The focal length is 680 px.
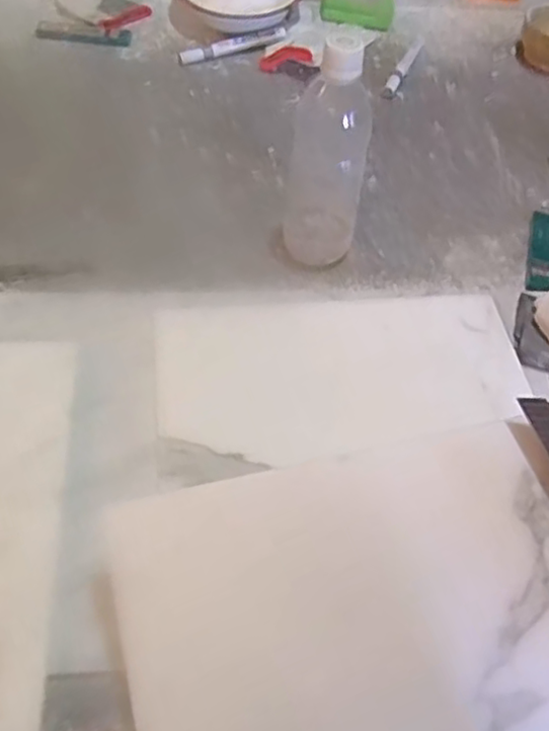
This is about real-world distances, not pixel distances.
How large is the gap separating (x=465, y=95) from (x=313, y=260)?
36.1 centimetres

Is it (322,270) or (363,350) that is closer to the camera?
(363,350)

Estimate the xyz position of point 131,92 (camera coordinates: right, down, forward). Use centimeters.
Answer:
(-16.3, -31.1, 76.0)

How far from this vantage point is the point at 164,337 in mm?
546

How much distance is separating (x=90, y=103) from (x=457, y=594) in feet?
2.052

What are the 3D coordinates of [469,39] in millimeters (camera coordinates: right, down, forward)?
(265, -443, 902)

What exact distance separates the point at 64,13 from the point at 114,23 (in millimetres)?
66

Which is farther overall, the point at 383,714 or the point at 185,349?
the point at 185,349

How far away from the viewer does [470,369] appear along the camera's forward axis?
1.829 feet

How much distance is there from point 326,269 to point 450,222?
0.530ft

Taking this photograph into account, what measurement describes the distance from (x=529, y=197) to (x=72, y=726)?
2.114 feet

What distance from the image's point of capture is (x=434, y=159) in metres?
0.749

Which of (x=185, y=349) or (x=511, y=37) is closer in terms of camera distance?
(x=185, y=349)

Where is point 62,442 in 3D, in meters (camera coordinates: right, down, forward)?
(-0.153, 0.056, 0.492)

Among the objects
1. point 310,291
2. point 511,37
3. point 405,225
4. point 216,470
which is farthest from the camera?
point 511,37

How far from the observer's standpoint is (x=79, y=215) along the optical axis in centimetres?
65.5

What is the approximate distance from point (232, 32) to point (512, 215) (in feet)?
1.413

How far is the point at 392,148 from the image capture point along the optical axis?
2.467 feet

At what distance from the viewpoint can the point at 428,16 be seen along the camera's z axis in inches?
36.28

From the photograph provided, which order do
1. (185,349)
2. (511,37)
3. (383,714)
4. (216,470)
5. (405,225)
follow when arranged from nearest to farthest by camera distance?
(383,714), (216,470), (185,349), (405,225), (511,37)

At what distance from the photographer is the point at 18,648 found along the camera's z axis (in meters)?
0.415

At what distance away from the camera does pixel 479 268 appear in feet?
2.153

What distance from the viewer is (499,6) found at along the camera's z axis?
945mm
